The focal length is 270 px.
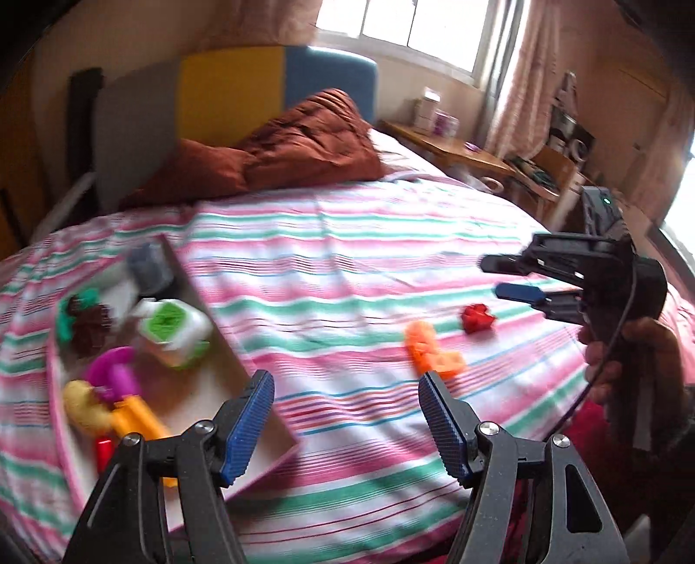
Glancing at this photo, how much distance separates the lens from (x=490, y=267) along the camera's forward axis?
213 millimetres

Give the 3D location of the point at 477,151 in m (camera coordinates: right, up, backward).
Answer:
(0.662, 0.756, -1.056)

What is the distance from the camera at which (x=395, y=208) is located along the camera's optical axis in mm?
458

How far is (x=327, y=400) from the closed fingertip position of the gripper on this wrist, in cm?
7.8

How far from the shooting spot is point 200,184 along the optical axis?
357mm

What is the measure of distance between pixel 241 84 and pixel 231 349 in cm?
92.0

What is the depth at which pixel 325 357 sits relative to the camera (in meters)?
0.230

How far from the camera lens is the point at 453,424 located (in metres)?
0.077

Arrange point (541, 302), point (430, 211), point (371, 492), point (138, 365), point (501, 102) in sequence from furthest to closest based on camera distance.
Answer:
point (501, 102), point (430, 211), point (541, 302), point (138, 365), point (371, 492)

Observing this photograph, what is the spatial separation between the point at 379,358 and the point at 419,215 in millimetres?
320

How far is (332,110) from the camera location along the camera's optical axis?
1.725 ft

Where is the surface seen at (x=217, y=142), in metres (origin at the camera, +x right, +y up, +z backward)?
(-0.443, 0.562, -0.730)

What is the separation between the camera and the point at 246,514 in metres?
0.131

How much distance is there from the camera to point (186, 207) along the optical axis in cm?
37.0

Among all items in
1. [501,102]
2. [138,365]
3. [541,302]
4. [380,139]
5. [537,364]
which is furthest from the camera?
[501,102]

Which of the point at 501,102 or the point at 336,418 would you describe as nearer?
the point at 336,418

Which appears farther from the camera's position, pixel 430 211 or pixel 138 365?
pixel 430 211

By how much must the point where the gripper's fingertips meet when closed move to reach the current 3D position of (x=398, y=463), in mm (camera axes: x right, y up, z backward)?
(40, -85, -40)

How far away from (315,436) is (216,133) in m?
0.959

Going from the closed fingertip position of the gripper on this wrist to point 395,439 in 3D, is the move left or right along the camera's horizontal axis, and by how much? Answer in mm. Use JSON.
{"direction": "right", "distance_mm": 40}

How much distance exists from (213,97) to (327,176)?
62.6cm

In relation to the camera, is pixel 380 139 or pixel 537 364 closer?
pixel 537 364

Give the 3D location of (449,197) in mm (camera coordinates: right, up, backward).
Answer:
(242, 244, -548)

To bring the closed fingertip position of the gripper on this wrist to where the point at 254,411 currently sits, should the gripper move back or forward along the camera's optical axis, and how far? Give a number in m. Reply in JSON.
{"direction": "back", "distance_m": 0.043}

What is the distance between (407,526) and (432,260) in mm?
331

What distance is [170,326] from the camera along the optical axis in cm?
17.4

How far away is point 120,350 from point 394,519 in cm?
24.4
